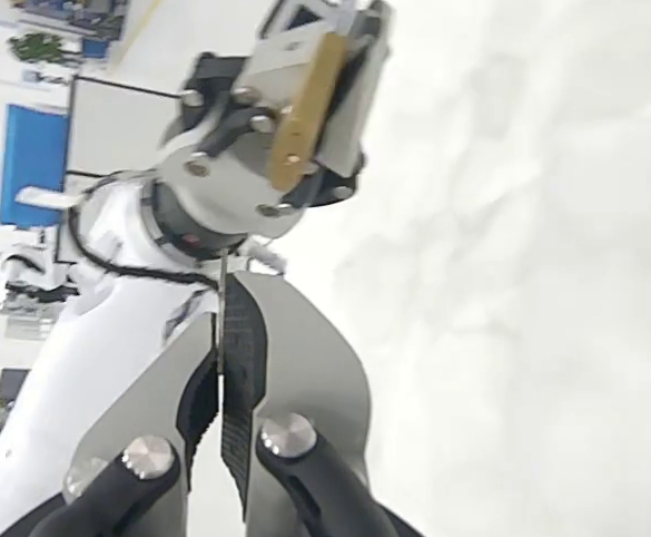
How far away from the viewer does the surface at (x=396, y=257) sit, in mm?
The camera is 436 mm from the surface at (x=396, y=257).

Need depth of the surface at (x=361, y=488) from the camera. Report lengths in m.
The surface at (x=361, y=488) sits about 0.077 m away.

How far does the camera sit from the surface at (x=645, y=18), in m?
0.290 m or so.

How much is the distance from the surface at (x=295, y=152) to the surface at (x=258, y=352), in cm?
My estimate is 9.5 cm.

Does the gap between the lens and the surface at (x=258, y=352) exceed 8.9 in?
Nope.

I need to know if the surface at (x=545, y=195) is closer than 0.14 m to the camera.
Nope.

